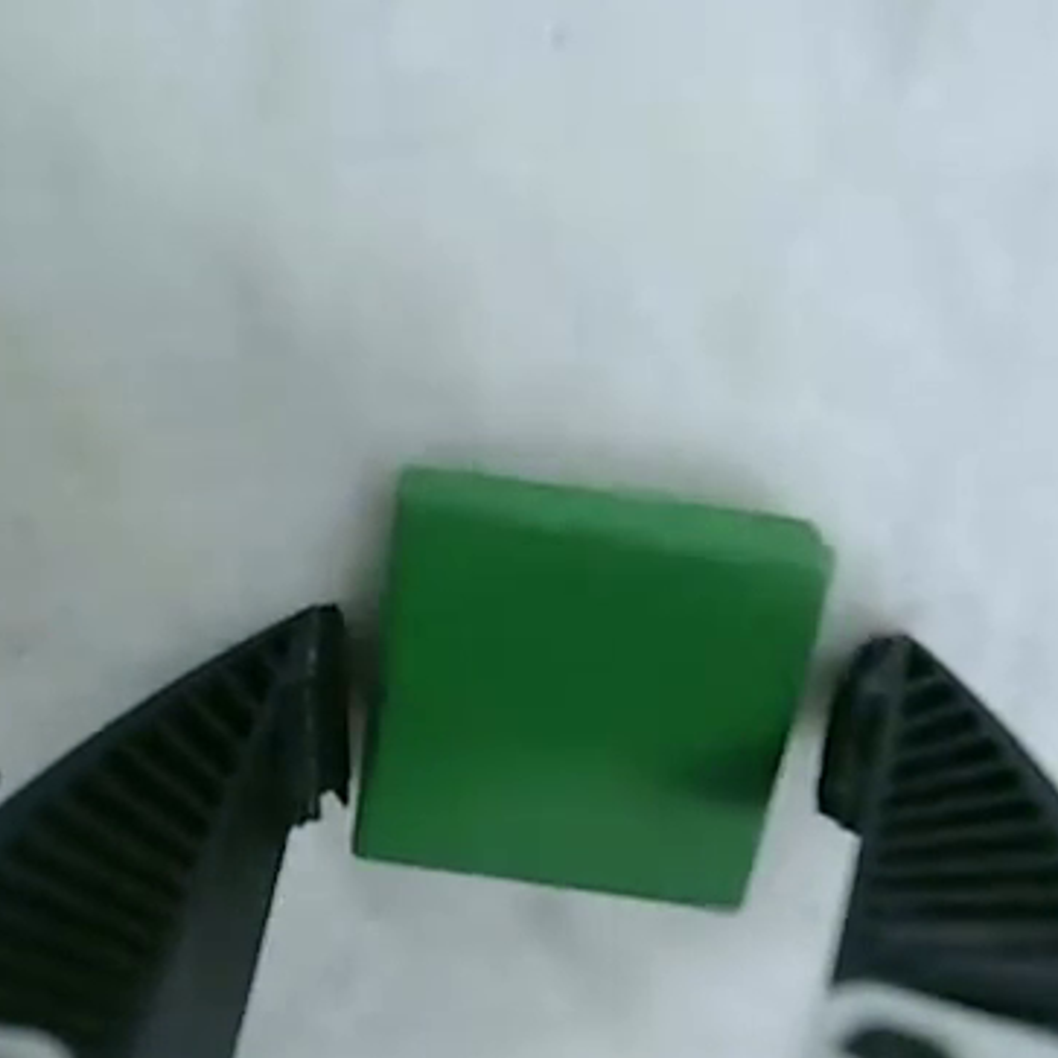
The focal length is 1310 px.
breadth of the green square = 1.4 in
the tabletop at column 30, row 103 camera depth = 4.2 in
